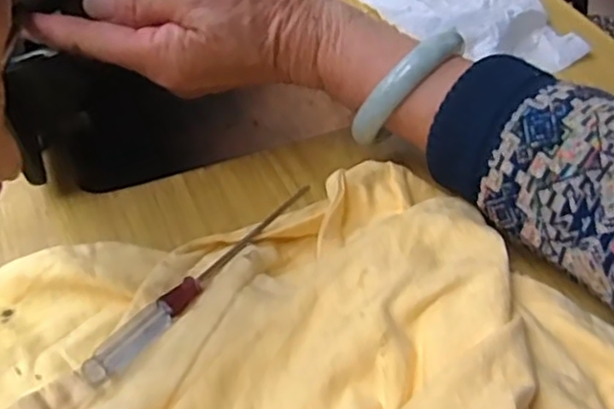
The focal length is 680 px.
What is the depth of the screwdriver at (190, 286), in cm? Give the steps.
Edge pixels: (98, 385), (307, 185)
Physical size across the line of sight: about 12.5 cm
Apparent size = sqrt((307 - 98)^2 + (385 - 185)^2) = 289 px
Depth = focal length * physical size / apparent size = 680 * 12.5 / 289 = 29.4 cm
